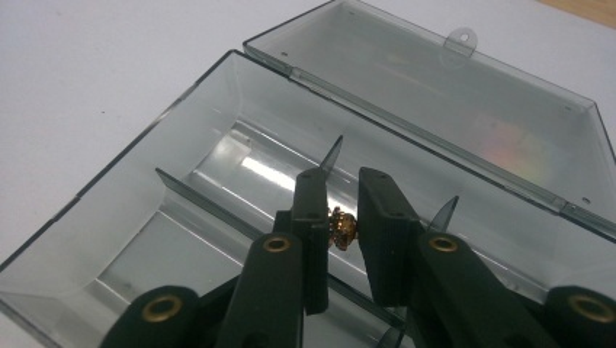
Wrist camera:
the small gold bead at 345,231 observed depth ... 9 cm
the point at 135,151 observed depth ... 12 cm
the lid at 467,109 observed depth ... 19 cm
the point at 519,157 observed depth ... 18 cm
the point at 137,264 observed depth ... 14 cm
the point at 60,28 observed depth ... 21 cm
